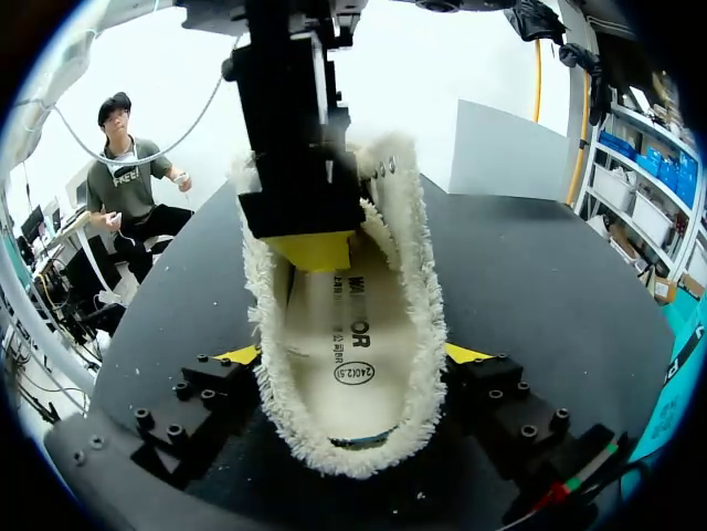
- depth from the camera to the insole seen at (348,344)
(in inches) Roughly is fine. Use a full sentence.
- The distance from the camera to the insole seen at (348,344) is 4 in.
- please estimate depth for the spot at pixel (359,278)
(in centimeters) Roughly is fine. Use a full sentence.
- The spot at pixel (359,278) lies at roughly 14 cm from the camera.
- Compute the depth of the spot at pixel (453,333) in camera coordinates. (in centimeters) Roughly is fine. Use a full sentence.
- The spot at pixel (453,333) is at a depth of 13 cm.
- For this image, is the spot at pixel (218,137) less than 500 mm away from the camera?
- No
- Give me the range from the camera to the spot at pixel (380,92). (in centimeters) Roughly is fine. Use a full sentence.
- Relative to the camera, the spot at pixel (380,92) sits at a depth of 83 cm.
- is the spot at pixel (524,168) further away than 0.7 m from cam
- No
